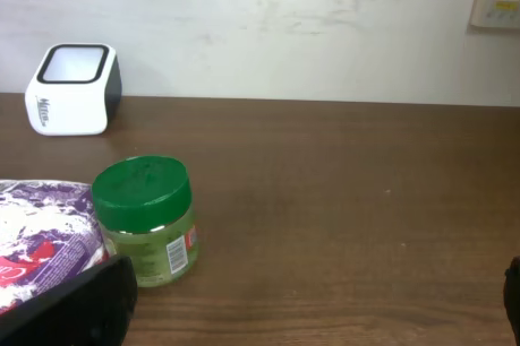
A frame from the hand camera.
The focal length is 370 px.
[request] Nudge the purple-and-white packet near (x=28, y=232) a little rightward in the picture: are the green-capped jar and the purple-and-white packet near (x=28, y=232) then further apart or closer together?
[reply] closer together
[request] If the gripper swept sideways toward the purple-and-white packet near (x=28, y=232), which of its sides, right or left, would the gripper reach first, as seen from the camera?
[reply] right
[request] Would a small rightward shift of the gripper, as seen by the wrist camera, take it away from or toward the green-capped jar?
[reply] away from
